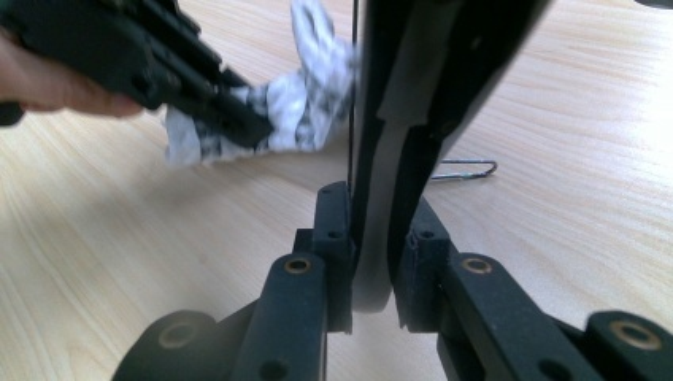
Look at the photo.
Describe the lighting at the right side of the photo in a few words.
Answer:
Bright, with glare on the surface
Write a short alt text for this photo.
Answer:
Robot grippers working over a wooden table
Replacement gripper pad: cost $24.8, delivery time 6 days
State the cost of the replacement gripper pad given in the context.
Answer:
$24.8
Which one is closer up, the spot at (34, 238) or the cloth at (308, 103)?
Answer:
The cloth at (308, 103).
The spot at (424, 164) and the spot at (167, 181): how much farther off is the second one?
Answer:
~18.6 cm.
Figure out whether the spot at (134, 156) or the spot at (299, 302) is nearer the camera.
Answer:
The spot at (299, 302).
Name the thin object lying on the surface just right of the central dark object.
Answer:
A thin metal wire loop
